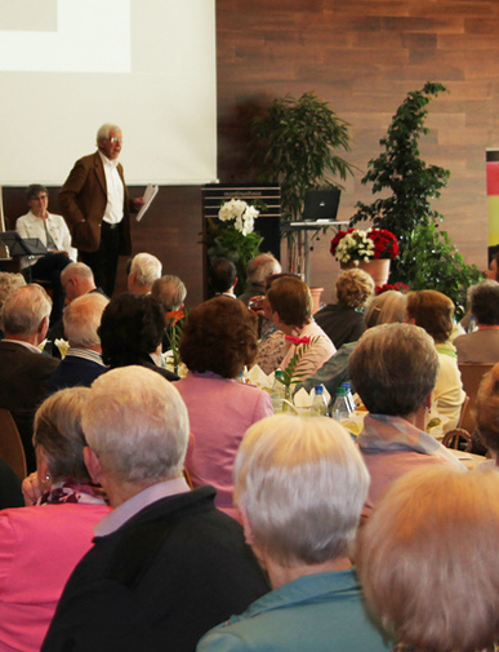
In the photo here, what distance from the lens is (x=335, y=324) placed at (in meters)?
6.20

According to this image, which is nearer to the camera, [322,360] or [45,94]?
[322,360]

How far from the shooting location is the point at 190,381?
397 centimetres

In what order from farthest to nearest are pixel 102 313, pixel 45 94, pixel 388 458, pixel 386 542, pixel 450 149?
pixel 450 149 → pixel 45 94 → pixel 102 313 → pixel 388 458 → pixel 386 542

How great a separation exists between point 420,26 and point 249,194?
2.95 m

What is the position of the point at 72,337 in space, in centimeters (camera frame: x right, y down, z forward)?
(-67, 4, 480)

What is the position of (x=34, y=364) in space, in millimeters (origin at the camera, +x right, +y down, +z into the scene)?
(-838, 151, 4883)

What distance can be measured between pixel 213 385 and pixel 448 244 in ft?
27.0

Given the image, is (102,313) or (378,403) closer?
(378,403)

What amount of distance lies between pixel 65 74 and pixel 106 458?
8.58 metres

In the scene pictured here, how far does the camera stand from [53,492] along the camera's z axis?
261 centimetres

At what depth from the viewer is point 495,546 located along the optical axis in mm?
1439

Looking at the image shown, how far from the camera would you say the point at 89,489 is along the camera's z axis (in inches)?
102

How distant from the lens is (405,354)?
331cm

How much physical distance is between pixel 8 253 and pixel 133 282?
336cm

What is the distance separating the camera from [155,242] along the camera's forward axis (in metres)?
11.9

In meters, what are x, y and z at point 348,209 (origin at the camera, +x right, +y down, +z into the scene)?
(0.96, -1.12, 12.28)

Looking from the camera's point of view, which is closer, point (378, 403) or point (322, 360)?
point (378, 403)

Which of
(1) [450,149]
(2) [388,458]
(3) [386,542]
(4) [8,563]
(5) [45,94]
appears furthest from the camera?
(1) [450,149]

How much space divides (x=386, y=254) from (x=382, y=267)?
0.84 ft

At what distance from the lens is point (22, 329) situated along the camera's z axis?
16.3 feet

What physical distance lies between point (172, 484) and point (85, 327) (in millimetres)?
2577

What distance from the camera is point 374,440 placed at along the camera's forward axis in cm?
326
